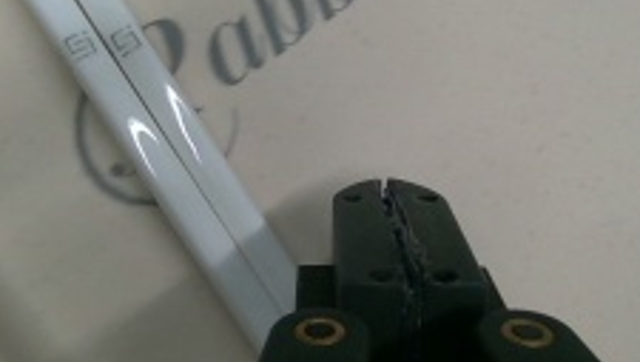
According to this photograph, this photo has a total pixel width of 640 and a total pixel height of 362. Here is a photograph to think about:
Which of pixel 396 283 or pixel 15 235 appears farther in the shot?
pixel 15 235

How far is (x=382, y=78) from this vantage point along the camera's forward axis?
129 millimetres

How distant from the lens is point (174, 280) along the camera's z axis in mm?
110

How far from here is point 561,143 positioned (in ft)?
0.428

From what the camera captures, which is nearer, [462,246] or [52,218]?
[462,246]

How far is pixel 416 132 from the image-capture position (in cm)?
12.6

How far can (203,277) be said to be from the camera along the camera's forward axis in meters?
0.111

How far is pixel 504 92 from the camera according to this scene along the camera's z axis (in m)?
0.132

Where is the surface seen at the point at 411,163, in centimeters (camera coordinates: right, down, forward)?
(1.8, -0.3, 12.4)

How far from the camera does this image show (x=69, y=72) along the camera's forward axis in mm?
119

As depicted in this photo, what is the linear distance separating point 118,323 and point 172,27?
0.059 metres

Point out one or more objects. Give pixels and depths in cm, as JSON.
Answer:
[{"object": "chopsticks", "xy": [140, 121], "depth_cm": 11.8}, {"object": "tray", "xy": [638, 66], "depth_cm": 14.0}]

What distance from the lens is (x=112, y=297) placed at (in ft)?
0.353

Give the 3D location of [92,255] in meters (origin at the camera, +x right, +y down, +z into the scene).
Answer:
(-0.040, 0.013, 0.109)

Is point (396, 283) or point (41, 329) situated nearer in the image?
point (396, 283)

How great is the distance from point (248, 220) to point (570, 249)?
65 millimetres

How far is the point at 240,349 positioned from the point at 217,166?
0.034 m
